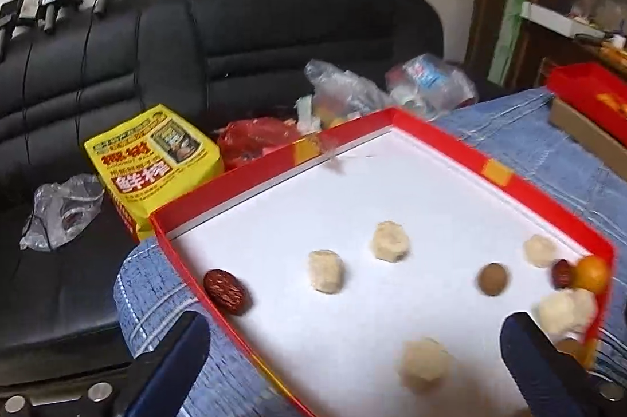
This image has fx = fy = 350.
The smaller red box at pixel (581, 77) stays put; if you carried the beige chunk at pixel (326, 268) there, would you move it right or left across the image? right
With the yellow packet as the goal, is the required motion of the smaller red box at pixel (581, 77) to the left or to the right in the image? left
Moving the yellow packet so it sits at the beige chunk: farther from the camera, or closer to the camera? closer
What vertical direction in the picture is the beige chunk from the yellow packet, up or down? down
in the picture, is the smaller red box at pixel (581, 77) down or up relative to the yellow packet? up
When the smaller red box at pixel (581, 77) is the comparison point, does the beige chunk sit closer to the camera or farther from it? closer
